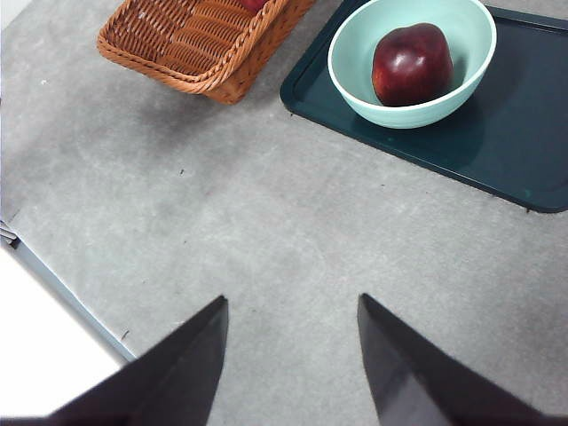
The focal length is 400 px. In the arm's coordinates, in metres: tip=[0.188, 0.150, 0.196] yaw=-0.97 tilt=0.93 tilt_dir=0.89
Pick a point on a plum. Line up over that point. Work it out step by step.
Plum: at (413, 65)
Spot straight below the gripper: (383, 377)
Error right in the picture ≈ 0.052 m
Error up in the picture ≈ 0.202 m
Picture right, in the arm's axes = (cos(yaw), sin(yaw)) = (cos(-0.97), sin(-0.97)) = (0.565, -0.825)
Picture up, in the arm's axes = (-sin(yaw), cos(yaw)) = (0.825, 0.565)
Move = error right · picture right + error up · picture up = 0.052 · (0.565, -0.825) + 0.202 · (0.825, 0.565) = (0.196, 0.071) m
Goal = tip + move = (0.188, 0.150) + (0.196, 0.071) = (0.384, 0.221) m
Distance to move = √(0.196² + 0.071²) = 0.208 m
Lined up before moving (within 0.02 m)? 0.208 ≥ 0.02, so no
